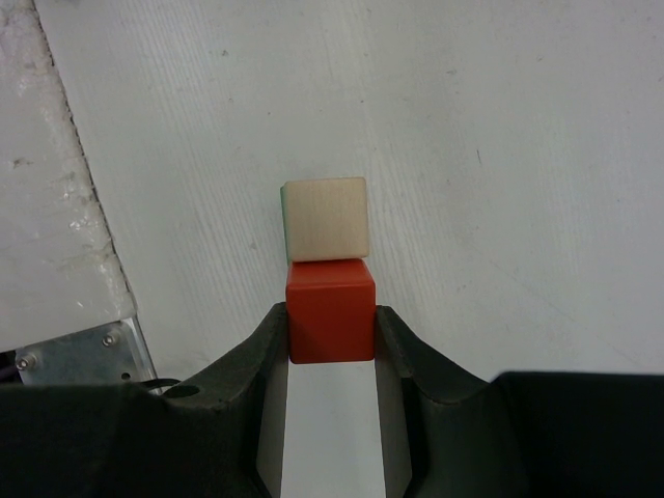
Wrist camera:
(1) Fingertips to the red cube seen at column 330, row 311, what's the distance?
Solution: 1.6 cm
